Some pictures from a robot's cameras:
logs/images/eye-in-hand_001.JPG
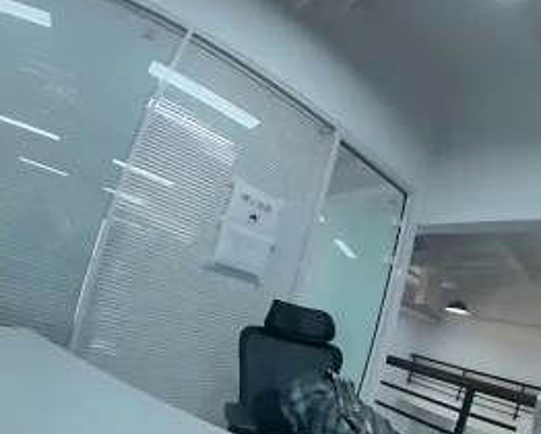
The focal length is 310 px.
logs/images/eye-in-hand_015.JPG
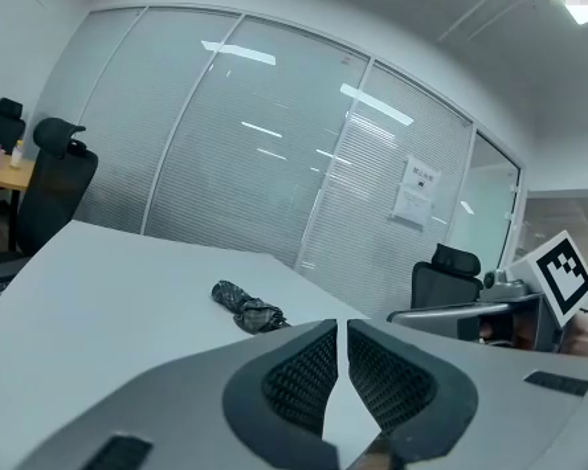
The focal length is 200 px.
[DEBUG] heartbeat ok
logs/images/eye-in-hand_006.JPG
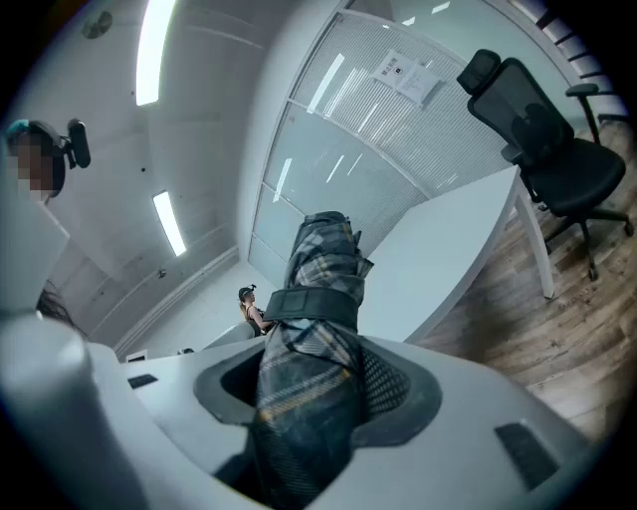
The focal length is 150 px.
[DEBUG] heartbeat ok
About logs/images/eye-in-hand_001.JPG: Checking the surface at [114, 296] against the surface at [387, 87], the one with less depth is the surface at [114, 296].
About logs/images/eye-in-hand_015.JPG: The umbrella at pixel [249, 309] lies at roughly 1.6 feet from the camera.
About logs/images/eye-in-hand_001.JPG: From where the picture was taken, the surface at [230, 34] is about 5.7 feet away.
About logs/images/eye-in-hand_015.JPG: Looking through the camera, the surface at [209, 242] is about 4.2 feet away.
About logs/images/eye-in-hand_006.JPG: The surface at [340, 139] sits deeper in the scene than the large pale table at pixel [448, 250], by 2.4 feet.
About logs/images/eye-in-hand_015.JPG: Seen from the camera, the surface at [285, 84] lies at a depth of 3.7 feet.
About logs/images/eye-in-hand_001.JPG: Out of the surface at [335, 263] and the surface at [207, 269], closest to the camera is the surface at [207, 269].
